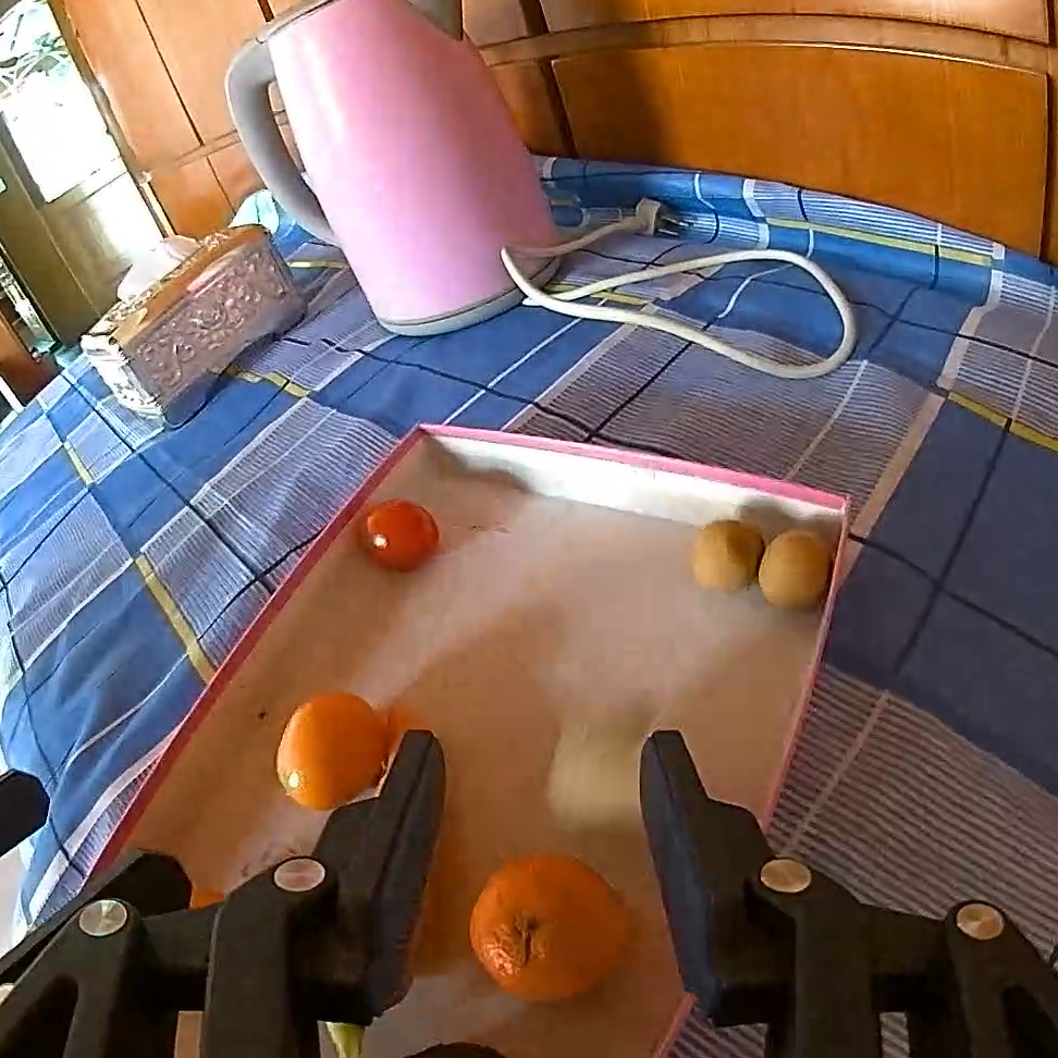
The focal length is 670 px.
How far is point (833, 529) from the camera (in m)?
0.212
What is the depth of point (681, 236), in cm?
44.4
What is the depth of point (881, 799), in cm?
17.3
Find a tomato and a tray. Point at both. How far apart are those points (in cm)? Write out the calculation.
Tomato: at (401, 533), depth ≈ 26.3 cm
Tray: at (557, 607), depth ≈ 24.5 cm
Offset across the image ≈ 6.8 cm
Depth offset = 26.3 - 24.5 = 1.8 cm
Distance = √(offset across the image² + depth offset²) = √(6.8² + 1.8²) = 7.0 cm
